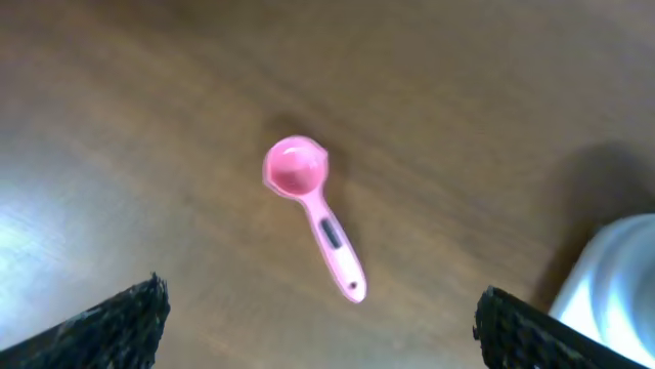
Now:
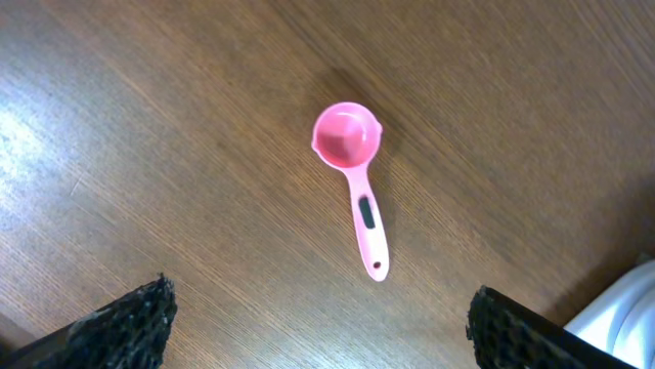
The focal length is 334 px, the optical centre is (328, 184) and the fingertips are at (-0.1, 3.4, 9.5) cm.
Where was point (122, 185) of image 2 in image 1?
[98, 252]
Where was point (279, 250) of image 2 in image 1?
[256, 290]
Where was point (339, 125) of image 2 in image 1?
[289, 161]
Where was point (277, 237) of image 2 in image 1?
[252, 277]
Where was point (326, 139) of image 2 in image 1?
[279, 174]
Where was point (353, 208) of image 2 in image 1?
[316, 232]
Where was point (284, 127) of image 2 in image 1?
[241, 173]
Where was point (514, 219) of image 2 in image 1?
[471, 216]
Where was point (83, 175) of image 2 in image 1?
[58, 251]
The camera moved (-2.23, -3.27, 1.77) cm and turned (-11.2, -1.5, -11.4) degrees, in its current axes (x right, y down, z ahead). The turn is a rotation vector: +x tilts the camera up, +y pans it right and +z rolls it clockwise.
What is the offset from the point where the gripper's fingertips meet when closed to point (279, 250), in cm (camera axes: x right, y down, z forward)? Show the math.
In image 1: (256, 290)
Lens distortion: small
Corrected for the turn = (256, 290) rotated by (11.2, 1.5, 11.4) degrees = (255, 207)
Disparity in y = 207 - 250 = -43 px
Pixels from centre = 207 - 184 = 23 px
Depth = (focal length · move down - pixels from centre · move ahead) / disparity = (334 · (-3.27) - 23 · 1.77) / (-43) = (-1092.18 - 40.71) / (-43) = -1132.89 / (-43) = 26.3 cm
Right of the camera = (x - centre x) · depth / focal length = (279 - 328) · 26.3 / 334 = -3.9 cm
Down from the camera = (y - centre y) · depth / focal length = (250 - 184) · 26.3 / 334 = 5.2 cm
From the fingertips = (right, down, depth) - fingertips = (-3.9, 5.2, 26.3) - (-0.1, 3.4, 9.5) = (-3.8, 1.8, 16.8) cm
Between the fingers? no
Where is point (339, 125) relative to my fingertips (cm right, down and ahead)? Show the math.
In image 1: (289, 161)
Lens distortion: small
Corrected for the turn = (289, 161) rotated by (11.2, 1.5, 11.4) degrees = (309, 87)
Disparity in y = 87 - 125 = -38 px
Pixels from centre = 87 - 184 = -97 px
Depth = (focal length · move down - pixels from centre · move ahead) / disparity = (334 · (-3.27) - (-97) · 1.77) / (-38) = (-1092.18 - (-171.69)) / (-38) = -920.49 / (-38) = 24.2 cm
Right of the camera = (x - centre x) · depth / focal length = (339 - 328) · 24.2 / 334 = 0.8 cm
Down from the camera = (y - centre y) · depth / focal length = (125 - 184) · 24.2 / 334 = -4.3 cm
From the fingertips = (right, down, depth) - fingertips = (0.8, -4.3, 24.2) - (-0.1, 3.4, 9.5) = (0.9, -7.7, 14.7) cm
Between the fingers? no
